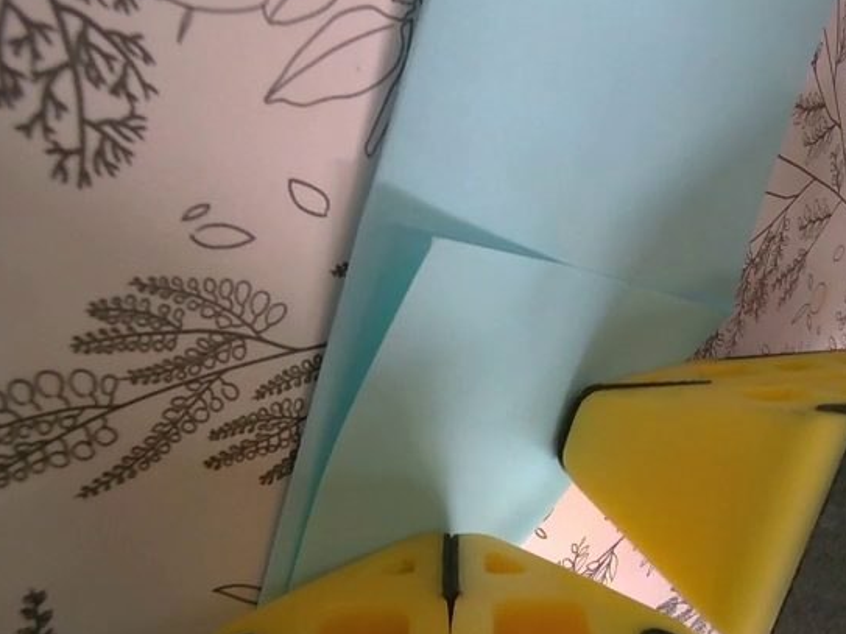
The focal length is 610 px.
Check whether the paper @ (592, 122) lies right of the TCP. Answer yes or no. Yes
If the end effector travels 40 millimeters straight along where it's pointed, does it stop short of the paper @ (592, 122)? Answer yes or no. No
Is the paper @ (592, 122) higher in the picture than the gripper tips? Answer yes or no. Yes
